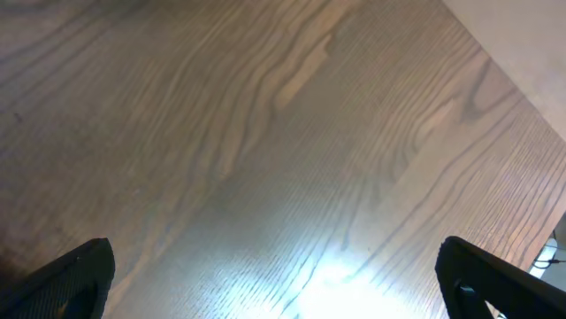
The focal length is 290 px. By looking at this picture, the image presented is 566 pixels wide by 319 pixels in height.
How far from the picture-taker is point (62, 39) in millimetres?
303

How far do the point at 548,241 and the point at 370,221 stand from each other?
13.18 inches

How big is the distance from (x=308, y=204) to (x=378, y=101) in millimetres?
165

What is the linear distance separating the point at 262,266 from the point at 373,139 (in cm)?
21.7

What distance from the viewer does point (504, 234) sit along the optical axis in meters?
0.430

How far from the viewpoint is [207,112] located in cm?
33.5

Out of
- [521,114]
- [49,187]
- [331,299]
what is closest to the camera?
[49,187]

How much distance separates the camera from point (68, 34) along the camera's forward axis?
0.997 ft

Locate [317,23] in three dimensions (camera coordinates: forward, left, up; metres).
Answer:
(0.361, -0.047, 0.170)

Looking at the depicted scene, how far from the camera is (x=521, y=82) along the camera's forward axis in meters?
0.419

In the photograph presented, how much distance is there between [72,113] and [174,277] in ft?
0.702

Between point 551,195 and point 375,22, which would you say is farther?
point 551,195

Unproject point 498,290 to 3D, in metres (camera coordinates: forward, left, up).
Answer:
(0.067, -0.052, -0.031)

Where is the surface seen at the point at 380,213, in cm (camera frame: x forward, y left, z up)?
(38.5, -13.5, -7.4)

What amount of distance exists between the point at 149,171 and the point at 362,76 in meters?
0.287

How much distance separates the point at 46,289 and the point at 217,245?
0.289 meters

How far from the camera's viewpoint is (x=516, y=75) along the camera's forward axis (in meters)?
0.416

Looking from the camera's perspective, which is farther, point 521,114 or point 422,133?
point 521,114

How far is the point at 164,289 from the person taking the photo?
1.082ft

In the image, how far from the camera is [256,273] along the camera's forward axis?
35.2cm

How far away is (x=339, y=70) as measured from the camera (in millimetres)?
369

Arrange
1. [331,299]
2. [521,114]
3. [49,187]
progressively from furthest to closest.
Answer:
1. [521,114]
2. [331,299]
3. [49,187]

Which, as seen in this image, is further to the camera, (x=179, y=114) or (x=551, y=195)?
(x=551, y=195)
